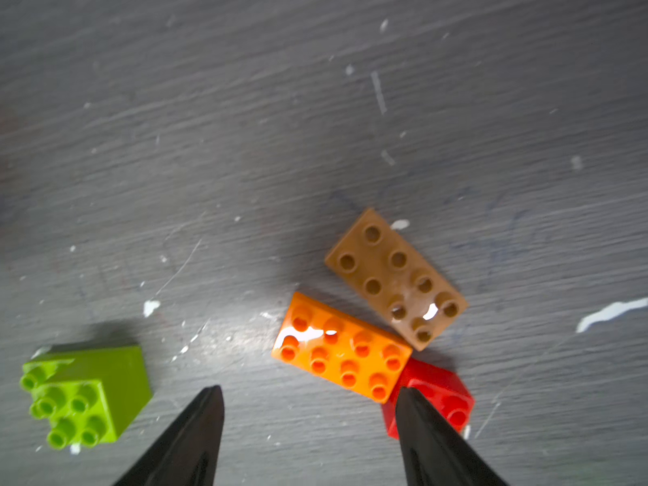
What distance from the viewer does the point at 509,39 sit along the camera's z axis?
0.112 meters

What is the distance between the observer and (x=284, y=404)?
150 mm

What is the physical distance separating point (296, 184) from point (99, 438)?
0.468 ft

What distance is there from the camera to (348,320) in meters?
0.130

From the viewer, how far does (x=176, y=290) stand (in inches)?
5.52

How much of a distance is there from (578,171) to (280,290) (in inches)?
5.62

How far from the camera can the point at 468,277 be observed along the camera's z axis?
5.16 inches

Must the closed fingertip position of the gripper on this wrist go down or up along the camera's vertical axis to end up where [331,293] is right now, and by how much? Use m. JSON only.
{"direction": "up", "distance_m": 0.027}

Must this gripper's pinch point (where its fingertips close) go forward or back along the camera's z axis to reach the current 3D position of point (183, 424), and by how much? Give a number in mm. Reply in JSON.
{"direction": "back", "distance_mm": 24}

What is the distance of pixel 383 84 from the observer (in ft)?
0.385

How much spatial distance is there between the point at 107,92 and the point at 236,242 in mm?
87

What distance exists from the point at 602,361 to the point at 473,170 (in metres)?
0.111

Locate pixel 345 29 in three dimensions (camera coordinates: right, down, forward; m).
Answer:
(0.009, -0.083, 0.114)

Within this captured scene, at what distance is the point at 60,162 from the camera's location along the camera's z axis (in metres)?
0.131

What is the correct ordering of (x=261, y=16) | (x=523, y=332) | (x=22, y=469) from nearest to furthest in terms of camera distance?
(x=261, y=16), (x=523, y=332), (x=22, y=469)

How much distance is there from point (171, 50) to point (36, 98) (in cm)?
7.1

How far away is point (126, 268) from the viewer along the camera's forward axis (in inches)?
5.48

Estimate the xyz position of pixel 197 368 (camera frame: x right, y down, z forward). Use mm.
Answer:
(-70, 65, 148)

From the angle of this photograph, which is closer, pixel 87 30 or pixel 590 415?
pixel 87 30

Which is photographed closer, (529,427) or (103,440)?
(103,440)

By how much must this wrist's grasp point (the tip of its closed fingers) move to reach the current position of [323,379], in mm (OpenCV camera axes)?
(1, 17, 51)

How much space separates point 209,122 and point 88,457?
7.99 inches

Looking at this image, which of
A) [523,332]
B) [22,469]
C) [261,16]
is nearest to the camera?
[261,16]

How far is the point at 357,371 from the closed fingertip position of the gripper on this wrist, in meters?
0.041

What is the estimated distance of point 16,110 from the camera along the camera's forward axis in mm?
127

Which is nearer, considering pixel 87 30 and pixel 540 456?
pixel 87 30

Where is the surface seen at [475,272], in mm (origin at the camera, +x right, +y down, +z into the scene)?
(71, 13, 130)
